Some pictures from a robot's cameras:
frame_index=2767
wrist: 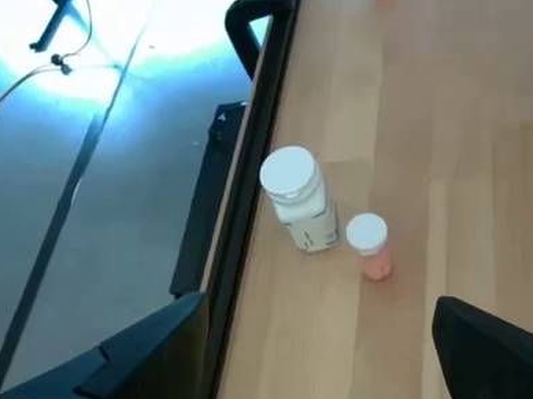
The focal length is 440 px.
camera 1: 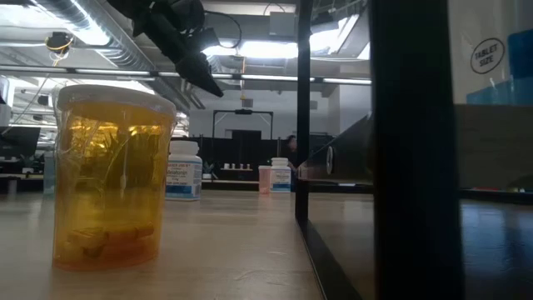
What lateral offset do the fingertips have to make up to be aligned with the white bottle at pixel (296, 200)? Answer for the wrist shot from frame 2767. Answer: 0.1 cm left
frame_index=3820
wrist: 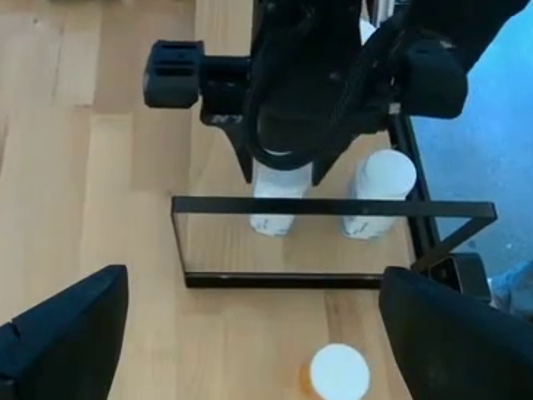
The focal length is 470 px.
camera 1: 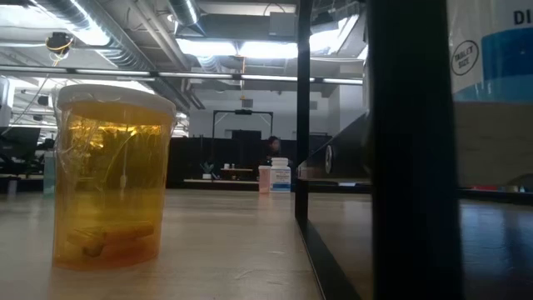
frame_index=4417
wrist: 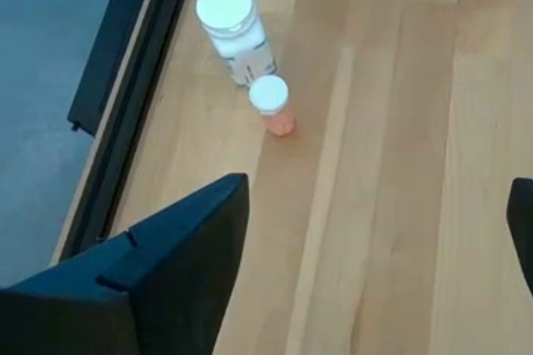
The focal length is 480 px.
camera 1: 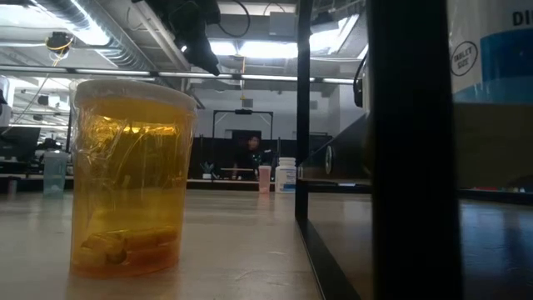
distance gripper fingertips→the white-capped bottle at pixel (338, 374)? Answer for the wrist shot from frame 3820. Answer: 28.2 cm
